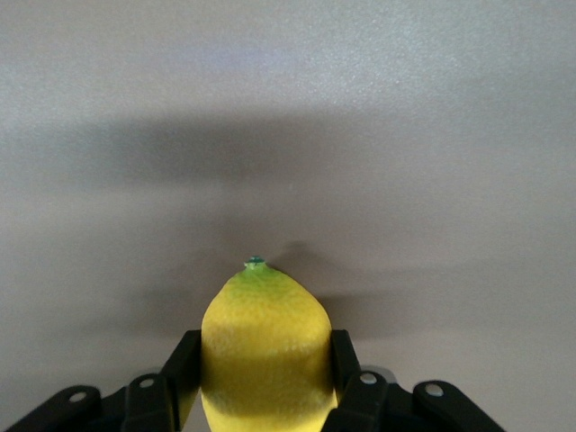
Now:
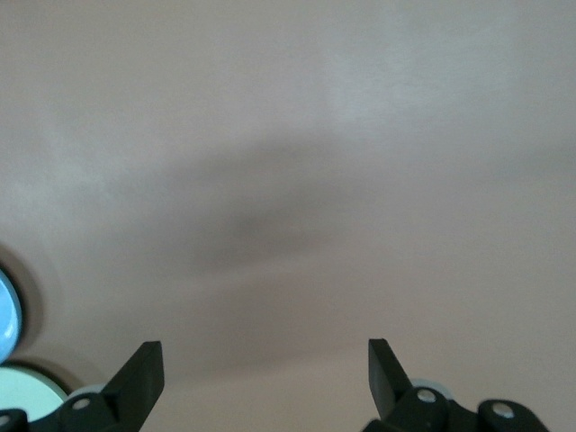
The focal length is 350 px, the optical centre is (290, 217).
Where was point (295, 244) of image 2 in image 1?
[92, 137]
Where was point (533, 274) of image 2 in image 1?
out of view
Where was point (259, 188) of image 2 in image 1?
out of view
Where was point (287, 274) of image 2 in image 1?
[73, 221]
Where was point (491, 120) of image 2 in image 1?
out of view
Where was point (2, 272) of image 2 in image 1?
out of view
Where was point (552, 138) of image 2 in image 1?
out of view
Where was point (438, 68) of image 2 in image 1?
out of view
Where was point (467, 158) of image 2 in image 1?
out of view
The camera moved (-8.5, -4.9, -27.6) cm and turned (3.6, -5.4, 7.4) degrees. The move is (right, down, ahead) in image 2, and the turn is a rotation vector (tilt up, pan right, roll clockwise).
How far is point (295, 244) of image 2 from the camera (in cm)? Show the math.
Same point in image 1: (92, 137)
Lens distortion: small
Corrected for the turn = (92, 137) rotated by (-3.6, 5.4, -7.4) degrees = (128, 186)
Shift in x = 128 - 295 = -167 px
Pixels from centre = 128 - 290 = -162 px
Depth = (focal length · move right - pixels from centre · move ahead) / shift = (350 · (-8.5) - (-162) · (-27.6)) / (-167) = (-2975 - 4471.2) / (-167) = -7446.2 / (-167) = 44.6 cm
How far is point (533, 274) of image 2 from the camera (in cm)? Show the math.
Same point in image 1: out of view, so can't triangulate
Depth by eye ≈ 42.2 cm
